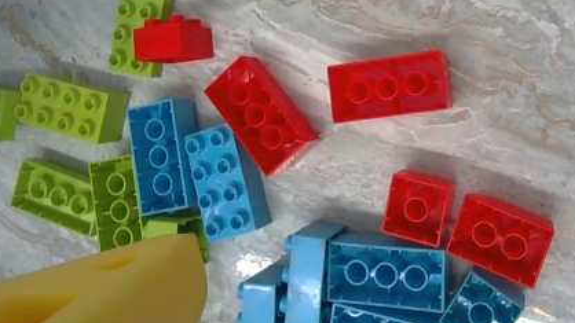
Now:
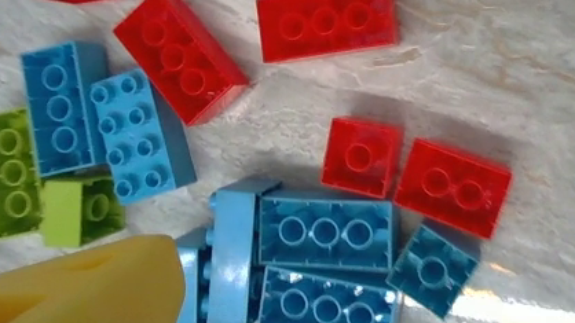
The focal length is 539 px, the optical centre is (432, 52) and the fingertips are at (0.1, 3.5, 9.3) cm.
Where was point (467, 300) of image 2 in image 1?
out of view
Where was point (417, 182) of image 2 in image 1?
[467, 233]
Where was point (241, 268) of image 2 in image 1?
[312, 304]
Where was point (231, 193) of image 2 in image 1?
[305, 237]
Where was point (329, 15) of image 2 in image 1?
[391, 82]
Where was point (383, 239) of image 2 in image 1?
[436, 283]
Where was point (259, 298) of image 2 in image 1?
out of view
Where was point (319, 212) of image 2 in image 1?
[380, 256]
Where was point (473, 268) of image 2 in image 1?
[518, 313]
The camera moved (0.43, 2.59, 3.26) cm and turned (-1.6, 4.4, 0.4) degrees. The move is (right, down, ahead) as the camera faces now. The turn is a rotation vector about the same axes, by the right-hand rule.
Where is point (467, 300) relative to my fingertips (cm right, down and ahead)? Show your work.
Match in image 1: out of view, so can't triangulate
Estimated depth ~ 26.1 cm
Right of the camera = (x - centre x) * depth / focal length = (467 - 432) * 26.1 / 539 = 1.7 cm
Down from the camera = (y - centre y) * depth / focal length = (300 - 52) * 26.1 / 539 = 12.0 cm
From the fingertips = (right, down, depth) - fingertips = (1.7, 12.0, 26.1) - (0.1, 3.5, 9.3) = (1.6, 8.5, 16.8) cm
Is that point where the fingertips would close? no
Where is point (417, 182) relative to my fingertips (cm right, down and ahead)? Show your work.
Match in image 1: (467, 233)
Lens distortion: small
Corrected for the turn = (467, 233) rotated by (1.6, -4.4, -0.4) degrees = (427, 216)
Shift in y = 216 - 182 = 34 px
Pixels from centre = 216 - 52 = 164 px
Depth = (focal length * move down - pixels from centre * move ahead) / shift = (539 * 2.59 - 164 * 3.26) / 34 = (1396.01 - 534.64) / 34 = 861.37 / 34 = 25.3 cm
Right of the camera = (x - centre x) * depth / focal length = (417 - 432) * 25.3 / 539 = -0.7 cm
Down from the camera = (y - centre y) * depth / focal length = (182 - 52) * 25.3 / 539 = 6.1 cm
From the fingertips = (right, down, depth) - fingertips = (-0.7, 6.1, 25.3) - (0.1, 3.5, 9.3) = (-0.8, 2.6, 16.0) cm
Is that point where the fingertips would close? no
